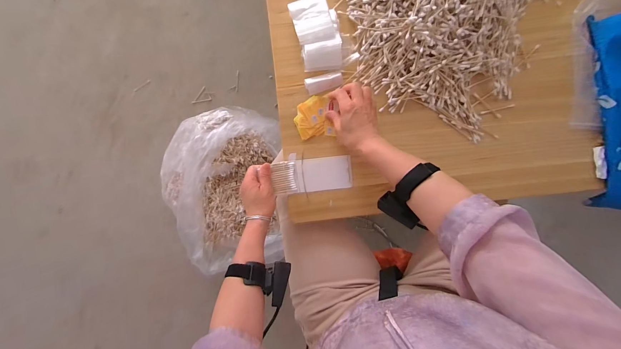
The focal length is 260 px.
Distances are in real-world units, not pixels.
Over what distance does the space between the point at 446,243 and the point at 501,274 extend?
0.072 m

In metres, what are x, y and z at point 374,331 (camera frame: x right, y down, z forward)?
(0.070, 0.172, 0.285)

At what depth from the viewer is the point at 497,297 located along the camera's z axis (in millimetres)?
262

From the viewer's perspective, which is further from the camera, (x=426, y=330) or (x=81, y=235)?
(x=81, y=235)

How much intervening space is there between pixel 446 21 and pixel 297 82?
268 millimetres

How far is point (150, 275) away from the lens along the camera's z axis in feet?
3.539

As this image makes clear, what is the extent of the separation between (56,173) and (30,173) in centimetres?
11.6

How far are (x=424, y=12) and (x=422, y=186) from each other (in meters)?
0.293

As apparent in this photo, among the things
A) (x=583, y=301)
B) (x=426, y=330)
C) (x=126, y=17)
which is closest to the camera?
(x=583, y=301)

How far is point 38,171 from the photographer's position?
95.0 cm

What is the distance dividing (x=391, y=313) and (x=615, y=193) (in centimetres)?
46.2

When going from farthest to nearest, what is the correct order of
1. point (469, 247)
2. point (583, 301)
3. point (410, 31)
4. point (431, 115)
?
point (431, 115)
point (410, 31)
point (469, 247)
point (583, 301)

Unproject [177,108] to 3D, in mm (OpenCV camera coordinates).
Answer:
(-460, -229, 906)

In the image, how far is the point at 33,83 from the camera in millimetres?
926

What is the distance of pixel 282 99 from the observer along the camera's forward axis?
18.96 inches

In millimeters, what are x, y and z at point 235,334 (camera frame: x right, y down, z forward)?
(-99, 210, 344)

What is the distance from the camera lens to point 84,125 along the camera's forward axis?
3.118 ft

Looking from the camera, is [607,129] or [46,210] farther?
[46,210]

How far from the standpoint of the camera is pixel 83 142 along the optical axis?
3.109 feet

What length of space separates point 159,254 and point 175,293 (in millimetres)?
179

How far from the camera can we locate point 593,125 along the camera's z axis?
1.456 feet

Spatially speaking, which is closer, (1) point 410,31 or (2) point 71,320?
(1) point 410,31

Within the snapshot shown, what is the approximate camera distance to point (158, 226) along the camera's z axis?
3.295 feet
